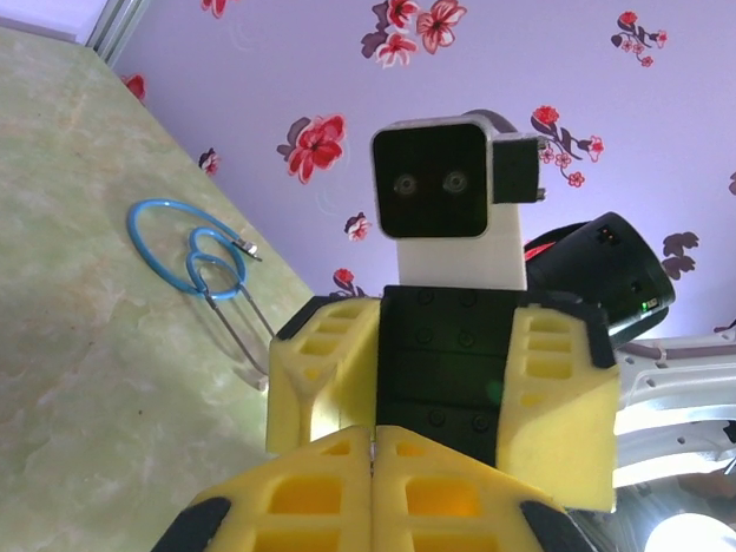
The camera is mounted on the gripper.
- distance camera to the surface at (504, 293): 6.5 inches
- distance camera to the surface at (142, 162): 23.7 inches
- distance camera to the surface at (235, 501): 2.5 inches
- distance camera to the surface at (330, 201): 28.4 inches
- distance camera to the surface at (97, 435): 13.3 inches
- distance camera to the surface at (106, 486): 12.7 inches
